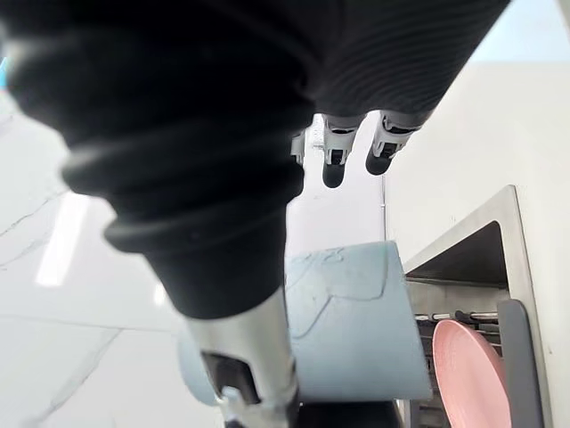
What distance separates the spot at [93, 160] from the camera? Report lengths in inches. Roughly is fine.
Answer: 2 inches
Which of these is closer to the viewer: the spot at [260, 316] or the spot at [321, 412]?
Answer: the spot at [260, 316]
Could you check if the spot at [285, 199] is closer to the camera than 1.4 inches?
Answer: no
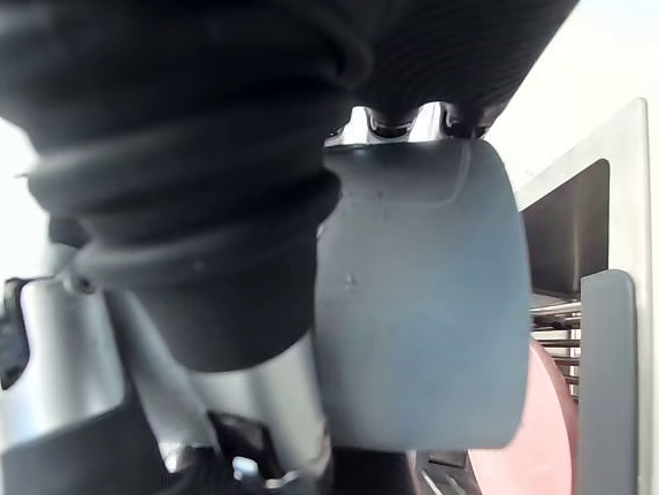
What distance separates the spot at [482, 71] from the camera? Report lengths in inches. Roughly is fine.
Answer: 3 inches
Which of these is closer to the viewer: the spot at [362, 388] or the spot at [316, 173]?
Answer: the spot at [316, 173]
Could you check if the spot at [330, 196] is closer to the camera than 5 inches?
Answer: yes
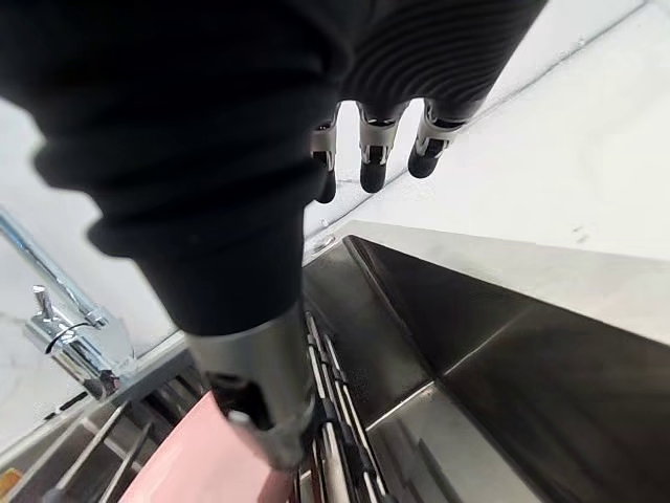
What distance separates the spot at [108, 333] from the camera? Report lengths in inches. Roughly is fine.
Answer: 17 inches
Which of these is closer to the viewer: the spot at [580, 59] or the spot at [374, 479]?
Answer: the spot at [374, 479]
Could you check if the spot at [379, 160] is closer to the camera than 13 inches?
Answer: yes
